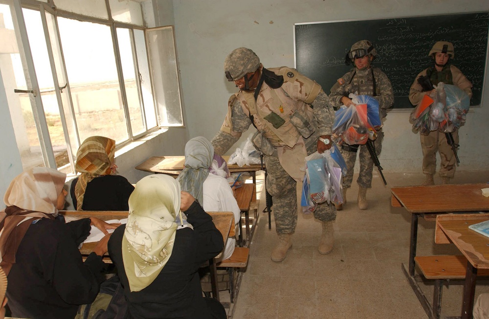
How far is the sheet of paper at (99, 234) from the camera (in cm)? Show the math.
Opposite edges: (83, 242), (127, 218)
True span ≈ 28.9 cm
Span in the image = sqrt((127 - 83)^2 + (242 - 218)^2) = 50 px
Focal length ≈ 350 px
Depth = focal length * true span / span in the image = 350 * 28.9 / 50 = 202.3 cm
